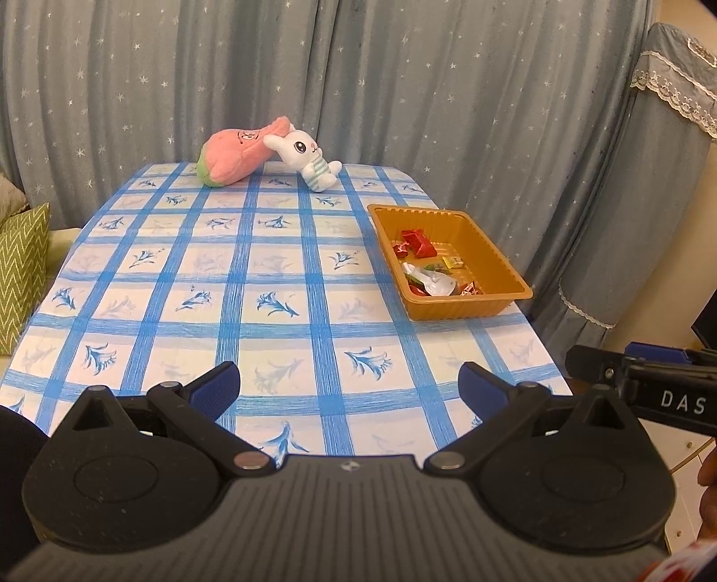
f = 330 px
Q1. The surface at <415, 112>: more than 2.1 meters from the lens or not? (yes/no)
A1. no

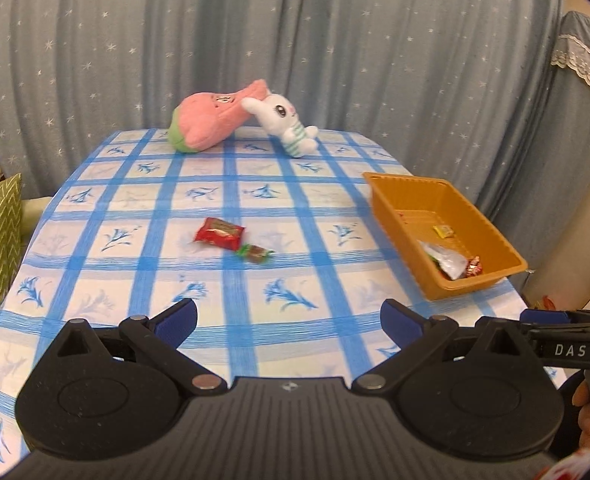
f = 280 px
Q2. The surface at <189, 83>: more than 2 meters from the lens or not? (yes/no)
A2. no

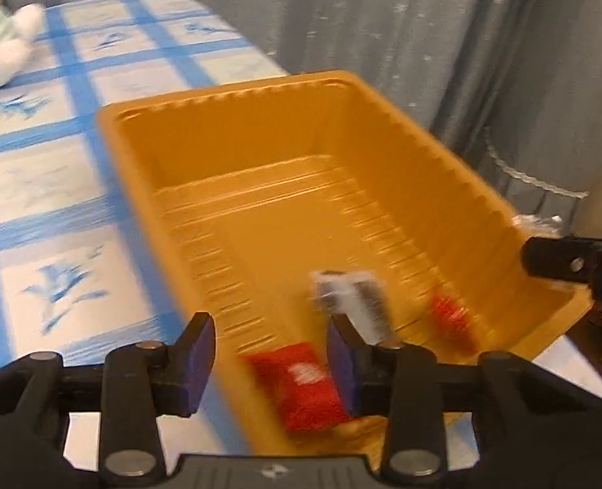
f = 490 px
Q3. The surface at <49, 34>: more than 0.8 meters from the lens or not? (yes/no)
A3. no

